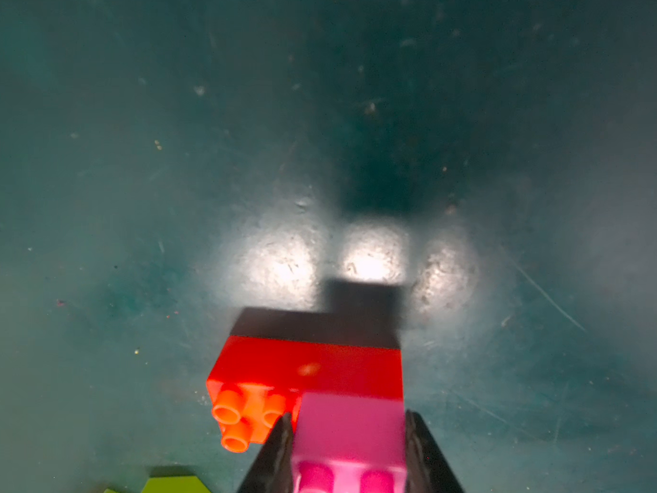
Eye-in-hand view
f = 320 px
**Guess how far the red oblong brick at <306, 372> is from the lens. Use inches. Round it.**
about 4 inches

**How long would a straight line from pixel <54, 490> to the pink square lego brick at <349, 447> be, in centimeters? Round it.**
about 24 centimeters

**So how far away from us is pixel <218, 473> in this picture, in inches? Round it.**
about 7 inches

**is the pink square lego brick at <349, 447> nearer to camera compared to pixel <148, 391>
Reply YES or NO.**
YES

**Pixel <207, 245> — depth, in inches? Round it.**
about 4 inches

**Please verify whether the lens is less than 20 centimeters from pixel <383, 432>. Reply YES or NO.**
YES

